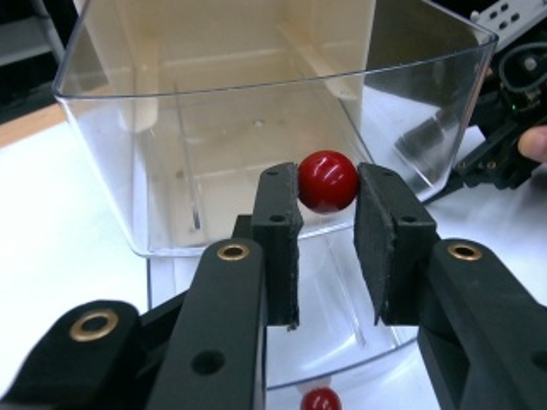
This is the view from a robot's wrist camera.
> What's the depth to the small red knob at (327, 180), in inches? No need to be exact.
~4 in
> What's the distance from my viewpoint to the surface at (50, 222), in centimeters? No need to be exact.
~30 cm
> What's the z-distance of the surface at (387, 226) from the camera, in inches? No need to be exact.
~3 in
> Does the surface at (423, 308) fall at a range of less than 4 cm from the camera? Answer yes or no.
no
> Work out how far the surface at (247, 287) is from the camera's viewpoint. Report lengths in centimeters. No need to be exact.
~7 cm
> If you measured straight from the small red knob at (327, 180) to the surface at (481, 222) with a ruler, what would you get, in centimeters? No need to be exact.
~22 cm
